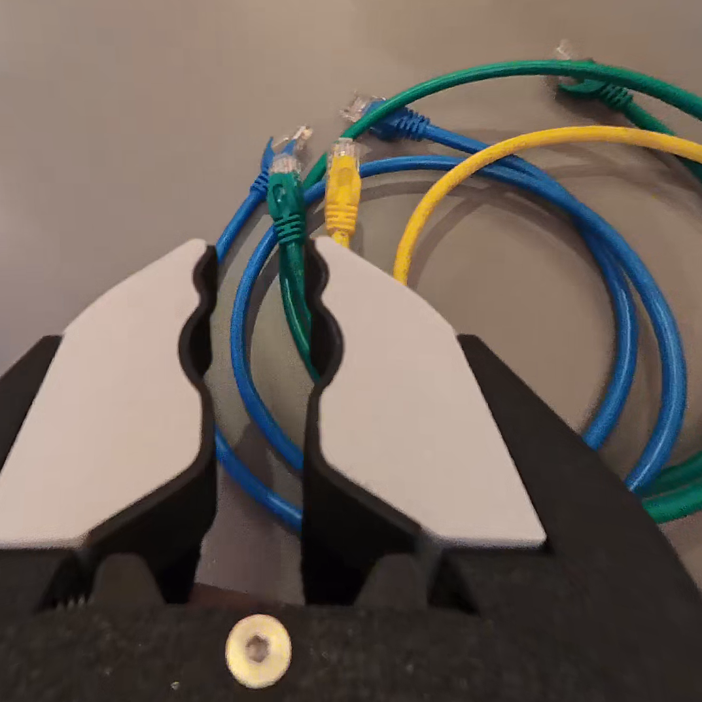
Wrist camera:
Which sits in front relative to the camera, point (x=389, y=236) or point (x=447, y=405)? Answer in a sentence.
Point (x=389, y=236) and point (x=447, y=405) differ in depth, and the closer of them is point (x=447, y=405).
From where the camera sits, does point (x=358, y=434) lie nearer than point (x=146, y=252)? Yes or no?
Yes
Point (x=500, y=437) — depth? Answer in a sentence.
The distance from the camera to point (x=500, y=437) comes out to 3.2 inches.
